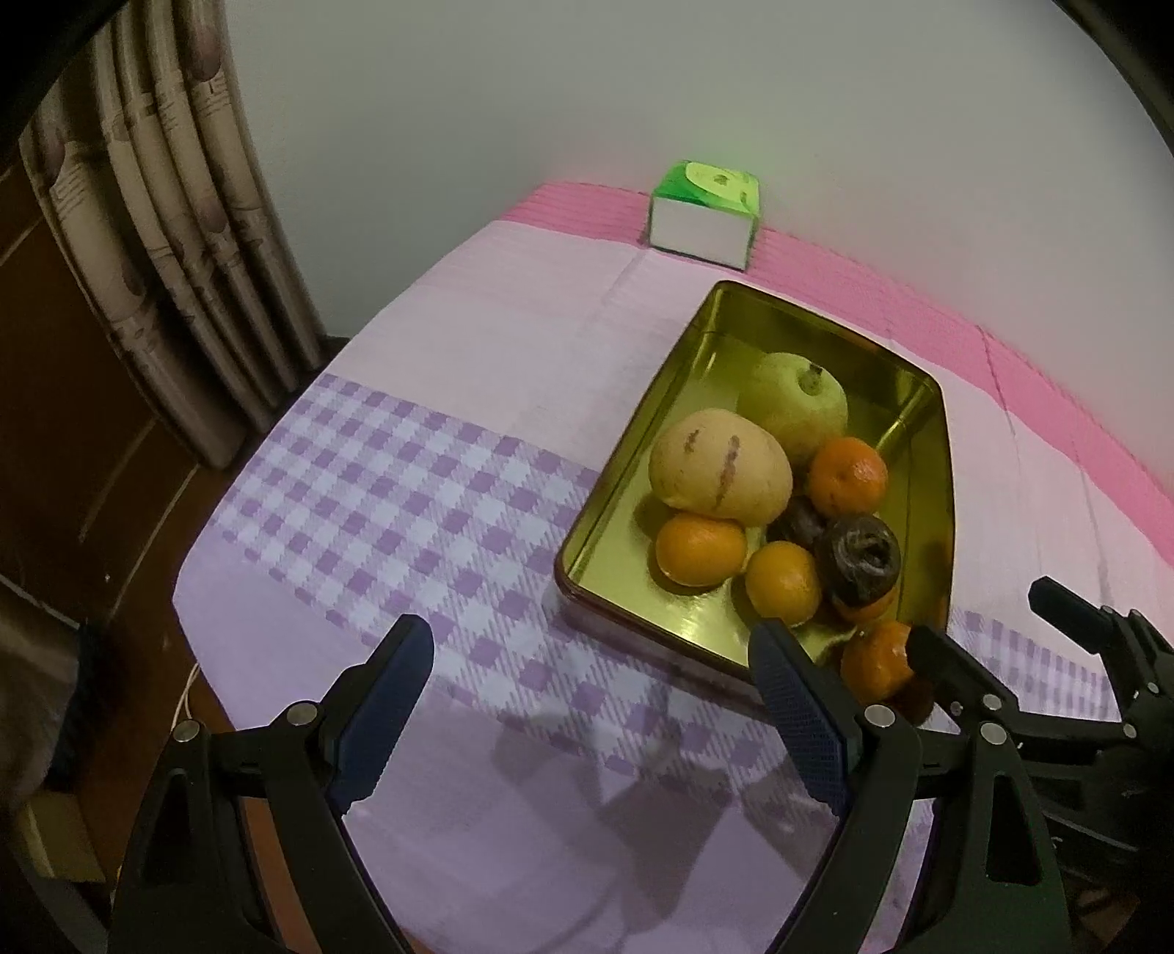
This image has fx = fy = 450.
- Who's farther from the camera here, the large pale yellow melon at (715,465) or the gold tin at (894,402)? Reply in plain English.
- Depth comparison of the large pale yellow melon at (715,465) and the gold tin at (894,402): the farther is the gold tin.
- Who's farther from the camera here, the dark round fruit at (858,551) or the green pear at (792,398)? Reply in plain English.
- Depth comparison of the dark round fruit at (858,551) and the green pear at (792,398): the farther is the green pear.
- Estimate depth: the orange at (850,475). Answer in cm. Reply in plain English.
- The orange at (850,475) lies at roughly 18.3 cm from the camera.
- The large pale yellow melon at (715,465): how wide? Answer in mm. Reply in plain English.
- The breadth of the large pale yellow melon at (715,465) is about 45 mm.
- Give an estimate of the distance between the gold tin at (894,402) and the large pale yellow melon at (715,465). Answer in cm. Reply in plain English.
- Straight-line distance, the gold tin at (894,402) to the large pale yellow melon at (715,465): 20.2 cm.
